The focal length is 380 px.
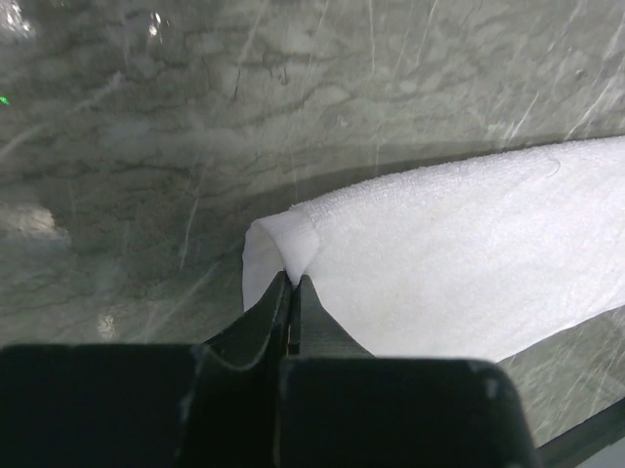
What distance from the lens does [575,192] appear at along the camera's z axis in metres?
0.26

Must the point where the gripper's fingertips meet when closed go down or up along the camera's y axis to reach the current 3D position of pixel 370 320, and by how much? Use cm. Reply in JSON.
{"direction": "down", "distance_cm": 3.0}

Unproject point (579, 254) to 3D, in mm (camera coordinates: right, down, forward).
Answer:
(205, 14, 288)

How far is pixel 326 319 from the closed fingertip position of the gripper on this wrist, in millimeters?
54

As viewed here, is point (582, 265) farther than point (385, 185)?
Yes

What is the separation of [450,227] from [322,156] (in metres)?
0.09

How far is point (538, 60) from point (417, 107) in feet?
0.27

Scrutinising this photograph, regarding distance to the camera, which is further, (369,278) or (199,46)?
(369,278)

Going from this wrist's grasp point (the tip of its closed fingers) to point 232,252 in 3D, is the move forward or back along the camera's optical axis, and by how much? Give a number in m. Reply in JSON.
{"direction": "forward", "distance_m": 0.019}

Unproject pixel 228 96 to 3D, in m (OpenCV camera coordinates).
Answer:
(-0.031, -0.052, 0.140)

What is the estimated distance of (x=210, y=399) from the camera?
0.04 m

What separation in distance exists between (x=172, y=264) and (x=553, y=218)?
24.3cm

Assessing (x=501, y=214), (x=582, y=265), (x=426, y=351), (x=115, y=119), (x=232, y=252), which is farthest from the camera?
(x=582, y=265)

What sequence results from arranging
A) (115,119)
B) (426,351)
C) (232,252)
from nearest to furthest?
(115,119) < (232,252) < (426,351)

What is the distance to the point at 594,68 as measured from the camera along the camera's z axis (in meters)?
0.23

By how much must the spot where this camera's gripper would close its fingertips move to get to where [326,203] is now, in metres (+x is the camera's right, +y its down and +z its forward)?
(0.013, -0.033, 0.024)

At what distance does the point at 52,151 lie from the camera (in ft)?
0.40

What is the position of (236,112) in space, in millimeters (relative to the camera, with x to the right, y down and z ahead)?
(-28, -47, 144)

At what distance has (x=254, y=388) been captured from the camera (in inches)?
1.92

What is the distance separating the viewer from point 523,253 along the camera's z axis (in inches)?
10.18

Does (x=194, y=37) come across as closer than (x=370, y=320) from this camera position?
Yes

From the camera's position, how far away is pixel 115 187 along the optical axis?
0.14 metres

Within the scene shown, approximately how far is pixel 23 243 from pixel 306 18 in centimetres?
12.9

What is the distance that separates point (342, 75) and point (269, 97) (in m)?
0.03

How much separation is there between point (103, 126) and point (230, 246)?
67mm

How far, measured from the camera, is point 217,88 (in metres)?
0.14

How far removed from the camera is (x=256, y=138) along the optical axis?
0.498ft
